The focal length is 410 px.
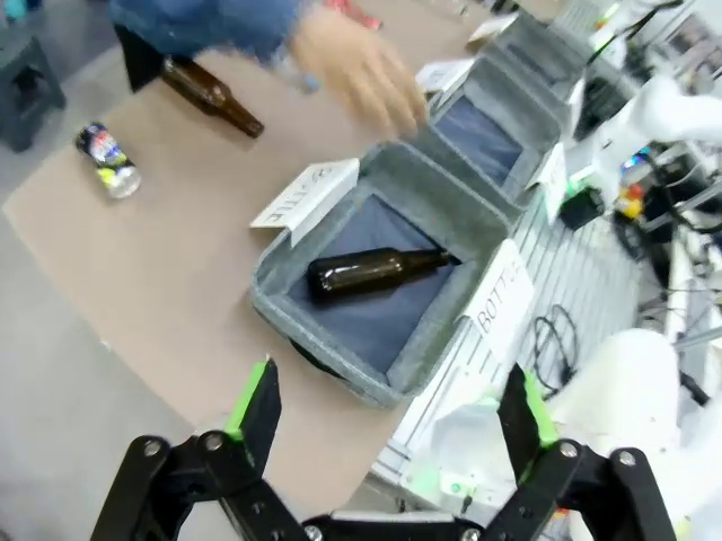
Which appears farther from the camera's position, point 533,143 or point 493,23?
point 493,23

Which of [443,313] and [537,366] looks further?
[537,366]

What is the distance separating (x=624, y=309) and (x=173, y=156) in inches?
42.01

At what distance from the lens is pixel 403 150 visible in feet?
1.75

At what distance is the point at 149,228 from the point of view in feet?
1.55

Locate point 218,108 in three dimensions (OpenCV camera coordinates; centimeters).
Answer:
(-20.4, -23.9, 52.5)

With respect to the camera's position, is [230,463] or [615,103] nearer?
[230,463]

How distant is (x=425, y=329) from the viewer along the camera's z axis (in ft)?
1.73

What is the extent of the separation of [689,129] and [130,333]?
1.08 metres

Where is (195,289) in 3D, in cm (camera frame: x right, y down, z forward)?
(-20.1, 1.5, 46.9)

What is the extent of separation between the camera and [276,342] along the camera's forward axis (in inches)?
19.02

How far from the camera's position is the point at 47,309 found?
1.12 m

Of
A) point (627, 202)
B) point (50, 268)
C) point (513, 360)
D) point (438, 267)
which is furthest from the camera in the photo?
point (627, 202)

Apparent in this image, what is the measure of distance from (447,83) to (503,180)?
205 millimetres

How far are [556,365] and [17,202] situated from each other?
3.257 feet

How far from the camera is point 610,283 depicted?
0.94 metres

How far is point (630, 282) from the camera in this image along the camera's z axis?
0.97 m

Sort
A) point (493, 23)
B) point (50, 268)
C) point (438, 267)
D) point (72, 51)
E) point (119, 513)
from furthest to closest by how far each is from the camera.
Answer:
point (72, 51), point (493, 23), point (438, 267), point (50, 268), point (119, 513)

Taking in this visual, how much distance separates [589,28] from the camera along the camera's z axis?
1.66m

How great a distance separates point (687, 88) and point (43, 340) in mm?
3412

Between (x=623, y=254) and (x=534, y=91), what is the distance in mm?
567

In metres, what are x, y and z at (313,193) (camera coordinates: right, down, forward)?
(-0.058, -0.099, 0.478)

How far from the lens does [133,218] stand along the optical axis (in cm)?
46.8
